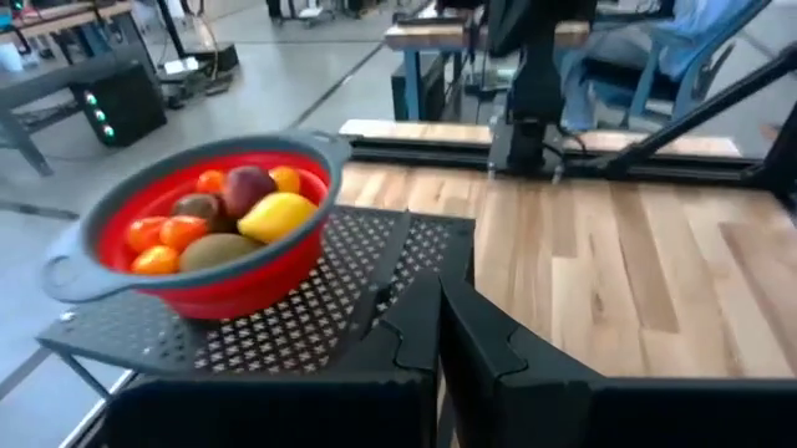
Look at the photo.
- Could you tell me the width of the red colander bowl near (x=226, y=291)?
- Around 19.2 cm
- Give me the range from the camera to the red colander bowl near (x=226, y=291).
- Around 27.1 cm
